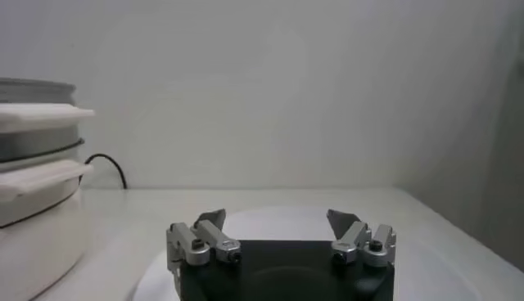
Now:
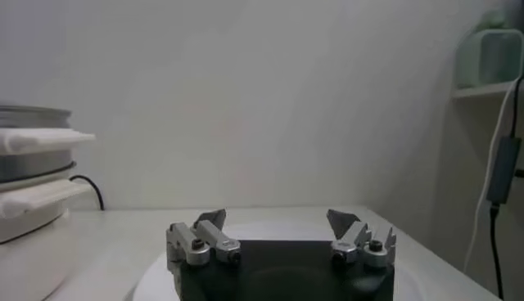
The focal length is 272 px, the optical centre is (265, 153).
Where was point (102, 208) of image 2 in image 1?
[125, 187]
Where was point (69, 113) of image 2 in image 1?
[72, 86]
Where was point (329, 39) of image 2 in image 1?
out of view
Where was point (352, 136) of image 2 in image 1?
[388, 110]
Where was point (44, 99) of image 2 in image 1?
[62, 75]
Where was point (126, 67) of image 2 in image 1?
[141, 39]
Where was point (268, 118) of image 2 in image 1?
[293, 91]
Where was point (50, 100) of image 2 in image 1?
[68, 76]
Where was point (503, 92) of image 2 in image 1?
out of view
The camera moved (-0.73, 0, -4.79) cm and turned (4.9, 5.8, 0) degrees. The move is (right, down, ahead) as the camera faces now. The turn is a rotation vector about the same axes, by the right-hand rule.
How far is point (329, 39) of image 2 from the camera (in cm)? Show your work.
Same point in image 1: out of view, so can't triangulate
Depth ≈ 63.1 cm
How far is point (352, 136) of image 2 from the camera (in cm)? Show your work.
Same point in image 1: (388, 110)
Lens distortion: small
Corrected for the turn = (388, 110) rotated by (-4.9, -5.8, 0) degrees = (355, 135)
Disparity in x = 355 − 352 = 3 px, too small to triangulate
Depth ≈ 66.2 cm
